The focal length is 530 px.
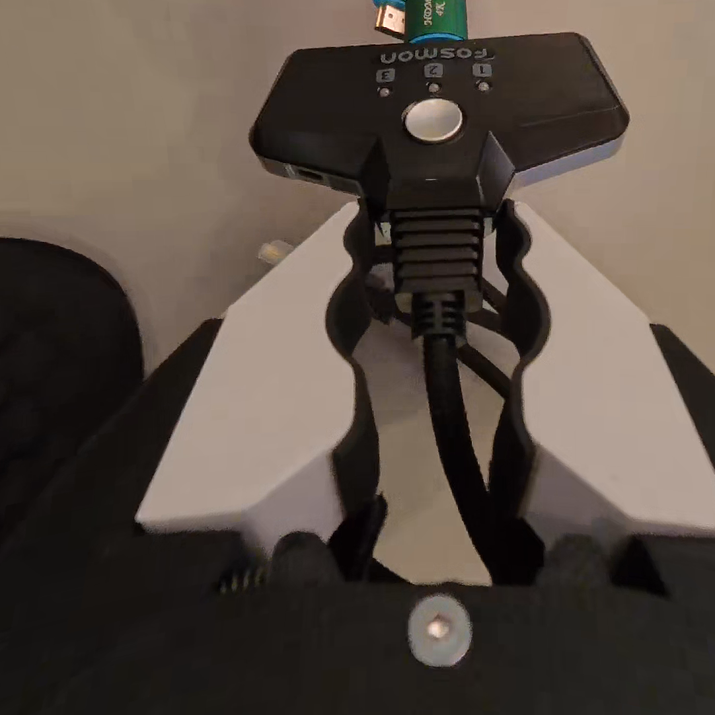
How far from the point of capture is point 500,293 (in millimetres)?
223

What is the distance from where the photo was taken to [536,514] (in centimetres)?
7.5

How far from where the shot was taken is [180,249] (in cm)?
22.3

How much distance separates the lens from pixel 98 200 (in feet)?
0.729

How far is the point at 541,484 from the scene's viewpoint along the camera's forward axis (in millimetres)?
71

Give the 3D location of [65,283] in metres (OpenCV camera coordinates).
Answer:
(-0.100, -0.028, 0.203)

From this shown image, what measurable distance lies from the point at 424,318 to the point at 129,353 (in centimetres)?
13.0

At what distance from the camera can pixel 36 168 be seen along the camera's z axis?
22.2cm

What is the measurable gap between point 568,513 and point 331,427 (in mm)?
33

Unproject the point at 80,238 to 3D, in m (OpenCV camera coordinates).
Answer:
(-0.105, -0.049, 0.221)

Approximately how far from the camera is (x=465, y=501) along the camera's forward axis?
0.114 meters

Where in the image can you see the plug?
(435, 13)

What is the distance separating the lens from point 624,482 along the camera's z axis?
66 mm

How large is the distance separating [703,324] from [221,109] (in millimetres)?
238

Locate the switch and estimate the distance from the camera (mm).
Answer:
(438, 104), 127 mm
